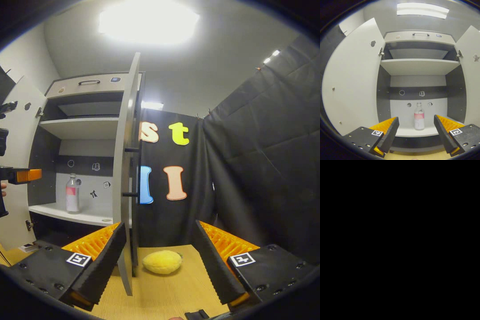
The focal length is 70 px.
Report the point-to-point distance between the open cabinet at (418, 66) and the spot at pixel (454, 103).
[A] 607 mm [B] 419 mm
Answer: [B] 419 mm
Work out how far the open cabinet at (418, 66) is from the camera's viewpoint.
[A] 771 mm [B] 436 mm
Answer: [B] 436 mm
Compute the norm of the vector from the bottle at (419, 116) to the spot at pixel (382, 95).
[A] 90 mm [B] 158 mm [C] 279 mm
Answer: [C] 279 mm
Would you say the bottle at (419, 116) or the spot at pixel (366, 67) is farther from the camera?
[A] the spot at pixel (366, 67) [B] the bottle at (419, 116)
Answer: [B] the bottle at (419, 116)
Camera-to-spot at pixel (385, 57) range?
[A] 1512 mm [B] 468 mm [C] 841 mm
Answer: [B] 468 mm
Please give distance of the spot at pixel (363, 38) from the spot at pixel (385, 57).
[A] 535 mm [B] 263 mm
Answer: [B] 263 mm
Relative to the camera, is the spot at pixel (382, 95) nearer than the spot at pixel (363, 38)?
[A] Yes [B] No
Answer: [B] No
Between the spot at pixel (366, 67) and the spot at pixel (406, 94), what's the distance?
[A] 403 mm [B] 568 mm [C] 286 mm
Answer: [A] 403 mm
